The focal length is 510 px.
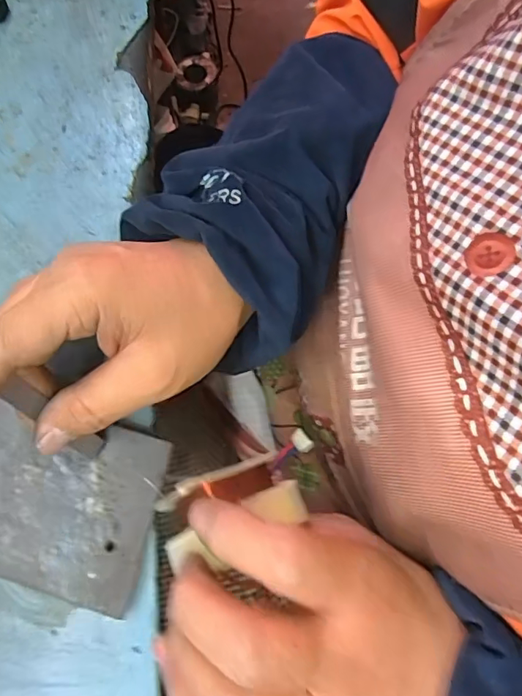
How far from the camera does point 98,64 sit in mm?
315

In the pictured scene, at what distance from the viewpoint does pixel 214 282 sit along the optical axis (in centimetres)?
23.6

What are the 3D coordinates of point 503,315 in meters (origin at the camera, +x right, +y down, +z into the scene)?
(0.080, -0.014, 0.180)

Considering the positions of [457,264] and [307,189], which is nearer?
[457,264]

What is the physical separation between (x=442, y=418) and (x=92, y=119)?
10.77 inches

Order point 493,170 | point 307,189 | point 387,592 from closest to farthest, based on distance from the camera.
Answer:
point 493,170 < point 387,592 < point 307,189

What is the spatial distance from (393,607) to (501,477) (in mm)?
73

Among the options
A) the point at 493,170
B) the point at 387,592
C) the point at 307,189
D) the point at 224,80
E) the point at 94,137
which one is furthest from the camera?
the point at 224,80

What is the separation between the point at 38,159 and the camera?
303 millimetres

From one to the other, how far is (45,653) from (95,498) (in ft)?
0.240

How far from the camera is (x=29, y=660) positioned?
0.269 m

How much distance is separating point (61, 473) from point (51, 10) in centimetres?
32.1

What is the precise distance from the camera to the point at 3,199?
0.974ft

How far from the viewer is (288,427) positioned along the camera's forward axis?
1.182 ft

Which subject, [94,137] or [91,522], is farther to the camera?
[94,137]

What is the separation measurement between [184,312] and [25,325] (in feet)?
0.218

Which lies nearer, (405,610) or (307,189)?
(405,610)

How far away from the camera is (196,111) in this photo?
113.6 centimetres

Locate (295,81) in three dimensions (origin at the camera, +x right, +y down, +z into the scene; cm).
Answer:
(2.1, -16.3, 28.3)

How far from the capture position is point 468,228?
0.195 meters

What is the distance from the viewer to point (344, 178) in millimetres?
279

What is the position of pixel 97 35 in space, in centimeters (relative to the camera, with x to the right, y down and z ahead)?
(-12.0, -23.0, 32.0)

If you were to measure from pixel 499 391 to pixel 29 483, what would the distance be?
0.723 ft
